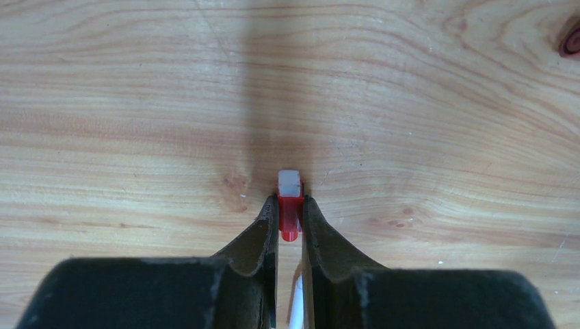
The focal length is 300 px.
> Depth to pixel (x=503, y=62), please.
~4 inches.
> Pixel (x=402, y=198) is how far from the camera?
~6 inches.
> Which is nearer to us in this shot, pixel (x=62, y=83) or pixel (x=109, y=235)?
Pixel (x=62, y=83).
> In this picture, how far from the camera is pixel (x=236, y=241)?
~4 inches.
